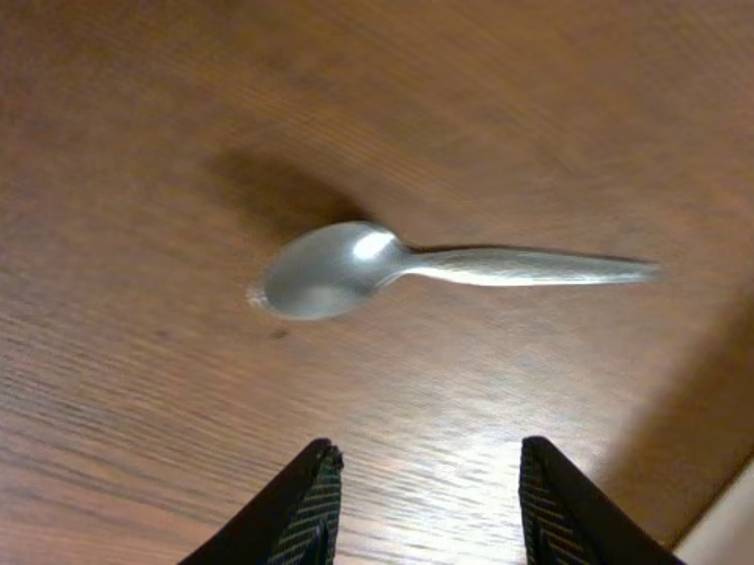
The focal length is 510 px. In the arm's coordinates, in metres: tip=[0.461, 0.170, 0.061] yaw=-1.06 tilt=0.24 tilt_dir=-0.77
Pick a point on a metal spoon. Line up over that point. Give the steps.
Metal spoon: pixel (346, 259)
Where the gripper would land: (377, 305)
Error right in the image ≈ -0.009 m
Error up in the image ≈ 0.018 m
Image right, in the arm's axes = (cos(yaw), sin(yaw)) = (cos(-1.06), sin(-1.06)) = (0.489, -0.872)
Image up, in the arm's axes = (-sin(yaw), cos(yaw)) = (0.872, 0.489)
Move = error right × image right + error up × image up = -0.009 × (0.489, -0.872) + 0.018 × (0.872, 0.489) = (0.011, 0.017) m
Goal = tip + move = (0.461, 0.170) + (0.011, 0.017) = (0.472, 0.187) m
Length of the move = √(0.011² + 0.017²) = 0.02025 m
Lined up to begin with (within 0.02 m)? 0.02025 ≥ 0.02, so no
